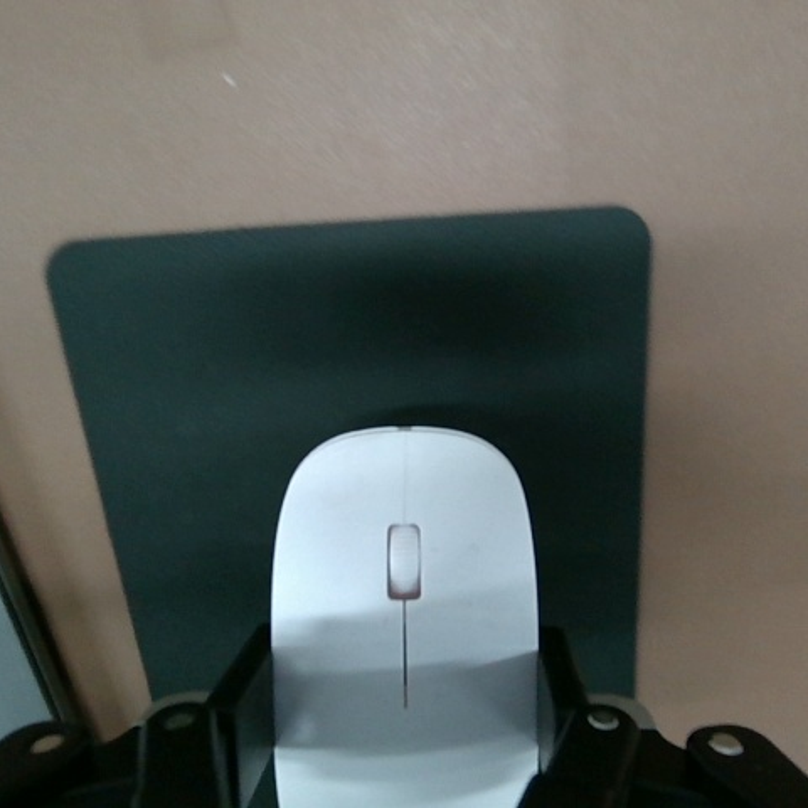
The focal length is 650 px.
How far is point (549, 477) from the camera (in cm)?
19.5
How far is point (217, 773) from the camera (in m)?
0.097
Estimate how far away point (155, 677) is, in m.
0.218
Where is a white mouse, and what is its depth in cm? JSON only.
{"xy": [404, 590], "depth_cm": 13.9}
